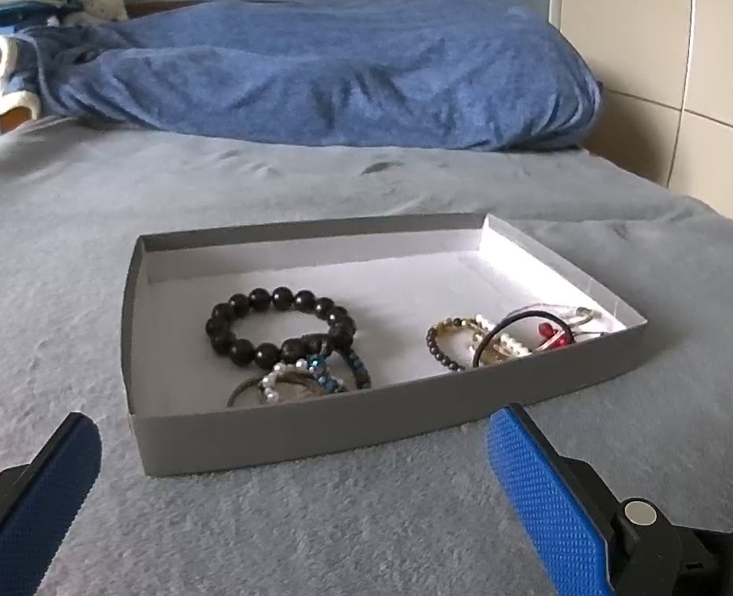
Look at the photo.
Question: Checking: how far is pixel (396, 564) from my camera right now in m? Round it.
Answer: Depth: 0.16 metres.

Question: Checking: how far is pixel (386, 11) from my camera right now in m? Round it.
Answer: Depth: 1.14 metres.

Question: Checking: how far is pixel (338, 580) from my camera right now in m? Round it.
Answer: Depth: 0.15 metres.

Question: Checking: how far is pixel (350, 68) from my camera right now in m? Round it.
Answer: Depth: 0.97 metres.

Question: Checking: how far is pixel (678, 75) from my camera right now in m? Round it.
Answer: Depth: 1.25 metres.

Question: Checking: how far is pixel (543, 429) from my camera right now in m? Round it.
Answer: Depth: 0.23 metres.

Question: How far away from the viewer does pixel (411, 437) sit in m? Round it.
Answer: The depth is 0.22 metres.

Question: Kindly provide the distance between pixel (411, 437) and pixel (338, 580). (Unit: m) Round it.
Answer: I'd say 0.08 metres.

